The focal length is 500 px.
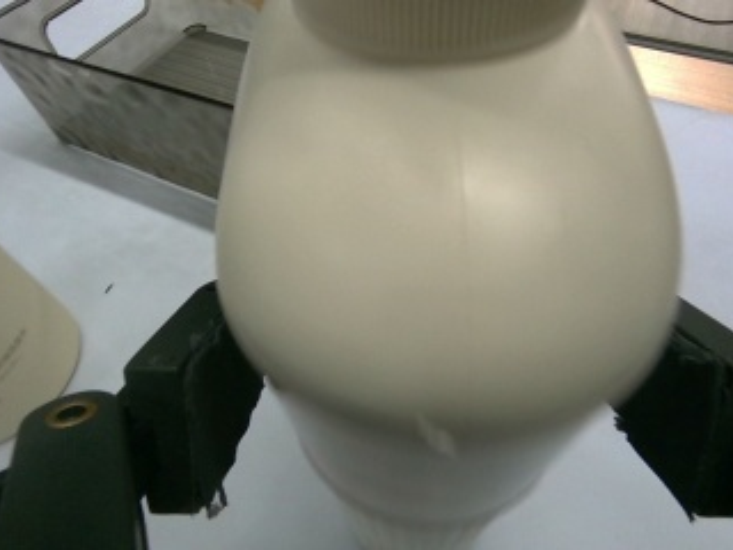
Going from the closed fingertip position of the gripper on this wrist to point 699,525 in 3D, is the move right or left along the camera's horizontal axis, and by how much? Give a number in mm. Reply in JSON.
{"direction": "right", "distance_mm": 114}

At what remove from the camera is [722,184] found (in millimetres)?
277

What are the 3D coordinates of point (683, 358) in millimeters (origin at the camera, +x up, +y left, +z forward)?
(-12, -47, 72)

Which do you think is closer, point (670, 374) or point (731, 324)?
point (670, 374)

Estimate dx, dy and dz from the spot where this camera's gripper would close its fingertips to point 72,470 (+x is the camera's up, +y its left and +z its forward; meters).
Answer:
(-0.016, 0.045, -0.055)

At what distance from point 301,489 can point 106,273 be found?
0.158 m

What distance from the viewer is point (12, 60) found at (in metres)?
0.275

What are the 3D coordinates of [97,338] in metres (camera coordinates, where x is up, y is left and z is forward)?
(-0.031, 0.132, 0.248)

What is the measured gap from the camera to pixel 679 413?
0.074m

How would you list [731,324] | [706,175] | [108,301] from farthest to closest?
1. [706,175]
2. [108,301]
3. [731,324]

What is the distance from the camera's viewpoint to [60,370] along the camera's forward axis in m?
0.227

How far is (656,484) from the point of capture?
193 mm

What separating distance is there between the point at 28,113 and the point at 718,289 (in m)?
0.446

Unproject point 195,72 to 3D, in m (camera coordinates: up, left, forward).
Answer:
(0.149, 0.125, 0.368)

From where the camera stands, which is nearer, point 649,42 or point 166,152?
point 166,152

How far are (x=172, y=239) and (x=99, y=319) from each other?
5.6cm

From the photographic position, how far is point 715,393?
6.7 centimetres

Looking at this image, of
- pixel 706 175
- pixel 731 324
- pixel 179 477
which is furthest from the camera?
pixel 706 175

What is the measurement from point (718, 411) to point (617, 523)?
0.488 ft

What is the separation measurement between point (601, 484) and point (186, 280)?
0.707 feet

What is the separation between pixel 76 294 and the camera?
10.38 inches

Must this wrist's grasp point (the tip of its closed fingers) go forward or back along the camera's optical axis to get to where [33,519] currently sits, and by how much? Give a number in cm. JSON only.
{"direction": "back", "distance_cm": 6.1}

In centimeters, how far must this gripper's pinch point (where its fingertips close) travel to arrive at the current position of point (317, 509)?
12.5

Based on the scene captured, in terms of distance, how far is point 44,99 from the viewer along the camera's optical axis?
295 millimetres

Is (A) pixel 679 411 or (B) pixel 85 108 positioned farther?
(B) pixel 85 108

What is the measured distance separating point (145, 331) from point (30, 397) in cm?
5.3

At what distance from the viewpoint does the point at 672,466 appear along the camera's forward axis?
0.247 feet
